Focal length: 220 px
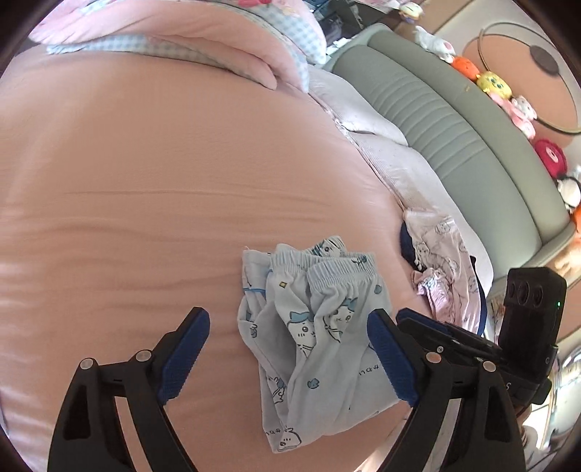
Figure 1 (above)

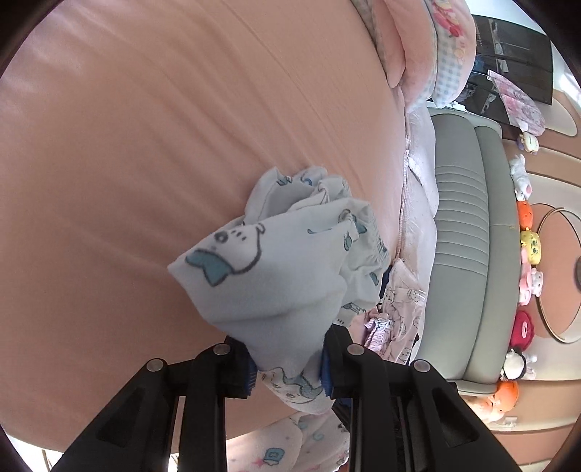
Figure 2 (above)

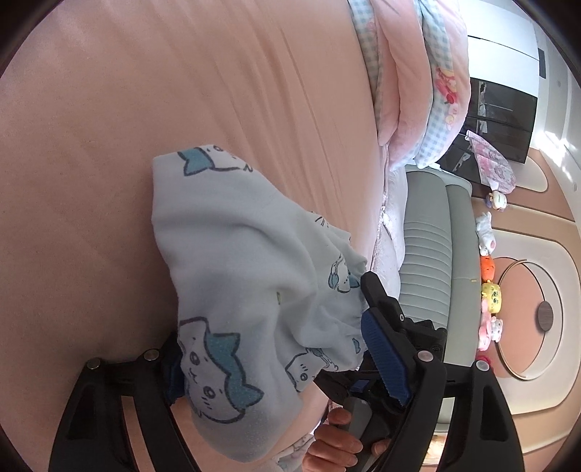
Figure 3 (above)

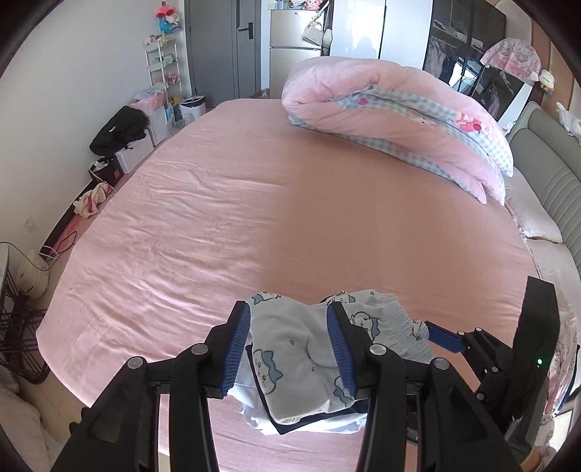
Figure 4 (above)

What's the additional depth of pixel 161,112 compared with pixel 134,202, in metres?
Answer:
1.014
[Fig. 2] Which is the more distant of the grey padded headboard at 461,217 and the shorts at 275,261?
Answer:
grey padded headboard
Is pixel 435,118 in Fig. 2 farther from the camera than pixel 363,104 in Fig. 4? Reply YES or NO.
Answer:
YES
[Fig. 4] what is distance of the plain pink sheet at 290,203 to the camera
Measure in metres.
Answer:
0.518
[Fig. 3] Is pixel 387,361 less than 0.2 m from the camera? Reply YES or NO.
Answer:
YES
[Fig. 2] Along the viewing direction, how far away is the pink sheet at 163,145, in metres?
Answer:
0.081
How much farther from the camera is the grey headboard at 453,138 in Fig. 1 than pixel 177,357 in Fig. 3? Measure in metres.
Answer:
0.558
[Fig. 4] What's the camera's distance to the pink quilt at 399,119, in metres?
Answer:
0.550
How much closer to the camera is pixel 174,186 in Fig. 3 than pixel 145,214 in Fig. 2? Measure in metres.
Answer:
0.023
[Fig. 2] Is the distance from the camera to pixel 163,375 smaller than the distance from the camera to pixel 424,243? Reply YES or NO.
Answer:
YES
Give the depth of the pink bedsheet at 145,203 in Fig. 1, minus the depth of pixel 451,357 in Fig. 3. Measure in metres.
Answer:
-0.582
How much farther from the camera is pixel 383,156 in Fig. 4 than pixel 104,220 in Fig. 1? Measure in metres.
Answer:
0.561
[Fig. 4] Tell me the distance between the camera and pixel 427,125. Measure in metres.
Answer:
0.536
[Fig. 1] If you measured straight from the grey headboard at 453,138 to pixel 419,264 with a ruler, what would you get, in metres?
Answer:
0.683
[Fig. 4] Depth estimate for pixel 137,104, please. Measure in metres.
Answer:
1.268
